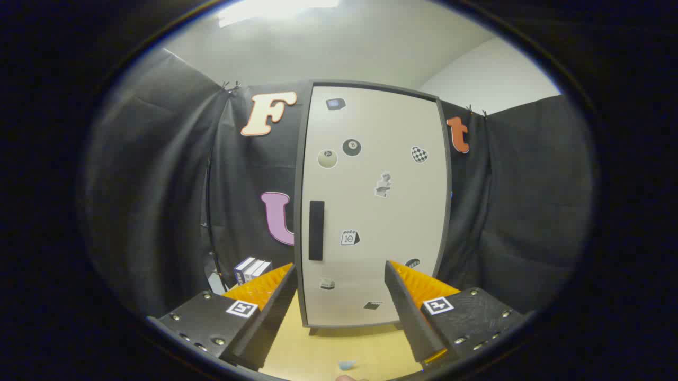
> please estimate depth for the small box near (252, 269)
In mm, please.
572 millimeters
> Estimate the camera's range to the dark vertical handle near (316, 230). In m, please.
0.360 meters
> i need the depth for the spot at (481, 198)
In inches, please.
35.9 inches
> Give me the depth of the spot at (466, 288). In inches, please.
36.0 inches
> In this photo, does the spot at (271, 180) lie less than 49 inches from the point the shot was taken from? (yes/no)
yes
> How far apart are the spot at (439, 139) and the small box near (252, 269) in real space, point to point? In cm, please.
82.1 centimeters
